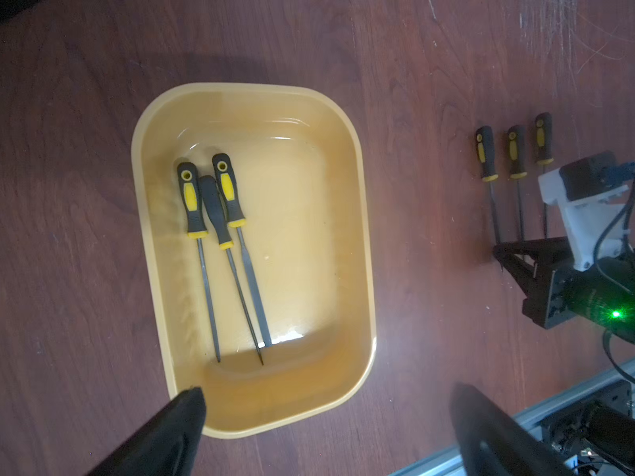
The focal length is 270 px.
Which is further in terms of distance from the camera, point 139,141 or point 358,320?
point 358,320

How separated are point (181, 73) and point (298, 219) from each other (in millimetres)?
161

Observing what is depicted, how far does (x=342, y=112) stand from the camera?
0.217m

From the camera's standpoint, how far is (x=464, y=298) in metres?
0.338

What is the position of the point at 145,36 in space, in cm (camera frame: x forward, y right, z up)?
(24.0, -14.8, 16.3)

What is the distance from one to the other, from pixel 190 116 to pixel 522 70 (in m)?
0.413

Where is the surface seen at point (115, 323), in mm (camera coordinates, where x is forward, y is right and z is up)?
(246, -180, -72)

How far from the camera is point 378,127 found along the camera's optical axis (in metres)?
0.298

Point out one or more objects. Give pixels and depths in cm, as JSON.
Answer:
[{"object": "scratched red-brown wood table", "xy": [58, 166], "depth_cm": 23.0}, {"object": "storage box", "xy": [309, 248], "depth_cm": 28.1}]

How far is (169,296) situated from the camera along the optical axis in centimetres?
20.3

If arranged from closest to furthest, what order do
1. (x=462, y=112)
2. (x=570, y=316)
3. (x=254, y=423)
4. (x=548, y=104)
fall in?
1. (x=254, y=423)
2. (x=570, y=316)
3. (x=462, y=112)
4. (x=548, y=104)

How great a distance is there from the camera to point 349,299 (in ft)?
0.876

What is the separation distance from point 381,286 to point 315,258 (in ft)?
0.286

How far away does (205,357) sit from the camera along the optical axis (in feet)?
0.845

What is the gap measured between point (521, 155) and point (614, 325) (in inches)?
8.14

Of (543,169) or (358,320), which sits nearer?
(358,320)

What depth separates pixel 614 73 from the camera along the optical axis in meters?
0.394

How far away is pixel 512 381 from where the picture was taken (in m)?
0.367
